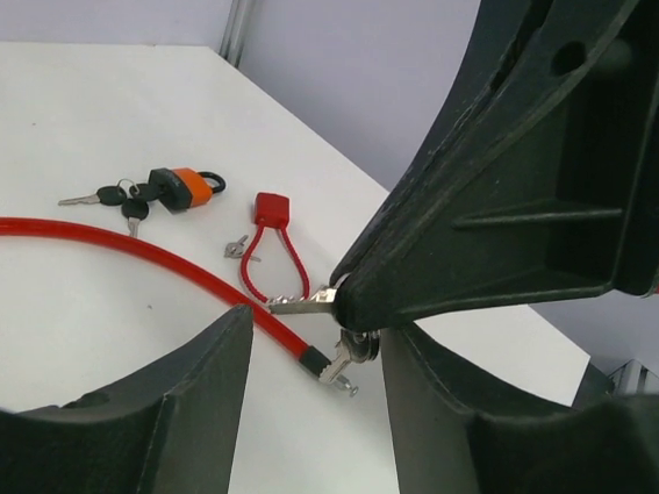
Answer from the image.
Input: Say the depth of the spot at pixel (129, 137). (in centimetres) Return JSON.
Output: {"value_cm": 47.3}
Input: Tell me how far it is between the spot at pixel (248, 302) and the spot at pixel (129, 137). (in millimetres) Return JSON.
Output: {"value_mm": 242}
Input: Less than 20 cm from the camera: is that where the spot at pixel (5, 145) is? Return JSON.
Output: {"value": false}
